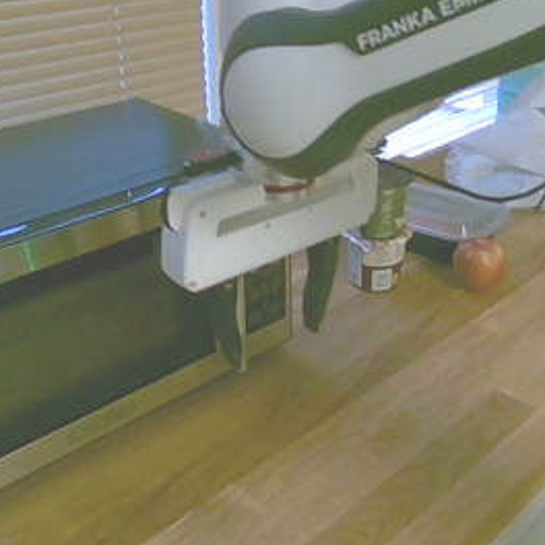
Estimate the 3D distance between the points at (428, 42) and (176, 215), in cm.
25.5
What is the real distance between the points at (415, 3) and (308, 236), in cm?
29.9
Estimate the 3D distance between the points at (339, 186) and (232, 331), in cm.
14.7
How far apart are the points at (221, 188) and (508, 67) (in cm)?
26.6
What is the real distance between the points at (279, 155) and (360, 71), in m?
0.07
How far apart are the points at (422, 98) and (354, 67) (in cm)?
4.0
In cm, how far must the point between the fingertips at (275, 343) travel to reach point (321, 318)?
4.7
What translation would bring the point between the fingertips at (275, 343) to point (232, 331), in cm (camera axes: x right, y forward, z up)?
-3.5, -5.8, 1.9
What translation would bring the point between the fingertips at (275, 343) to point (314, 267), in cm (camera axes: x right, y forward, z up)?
3.4, -1.0, 6.8
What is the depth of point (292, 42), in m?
0.45
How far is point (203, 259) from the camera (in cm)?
61.1
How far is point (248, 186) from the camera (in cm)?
61.6
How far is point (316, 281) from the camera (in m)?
0.72
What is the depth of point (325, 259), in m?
0.71
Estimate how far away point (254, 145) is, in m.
0.48
